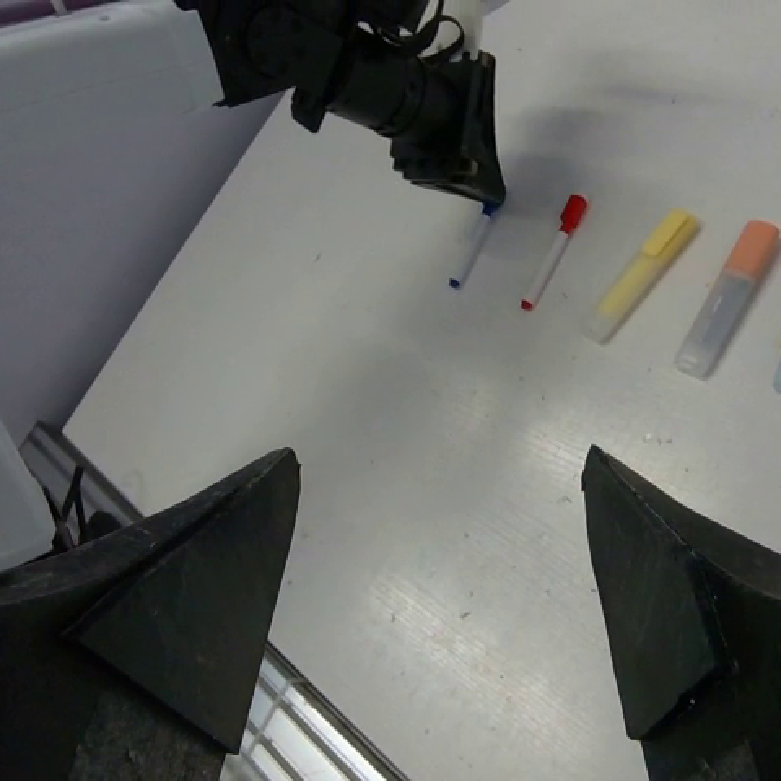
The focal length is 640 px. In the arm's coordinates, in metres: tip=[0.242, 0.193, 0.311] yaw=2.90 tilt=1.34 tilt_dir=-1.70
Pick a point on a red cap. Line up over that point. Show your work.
Red cap: pixel (575, 207)
Where the gripper would land: (672, 606)
Offset right in the image ≈ -0.032 m
Offset up in the image ≈ 0.313 m
Image right, in the arm's axes = (cos(yaw), sin(yaw)) = (cos(2.90), sin(2.90)) = (-0.971, 0.239)
Image up, in the arm's axes = (-sin(yaw), cos(yaw)) = (-0.239, -0.971)
Move = offset right × image right + offset up × image up = -0.032 × (-0.971, 0.239) + 0.313 × (-0.239, -0.971) = (-0.044, -0.312) m
Target = tip + move = (0.242, 0.193) + (-0.044, -0.312) = (0.198, -0.119) m
Distance to move = √((-0.044)² + (-0.312)²) = 0.315 m
Lined up before the move (within 0.02 m)? 0.315 ≥ 0.02, so no
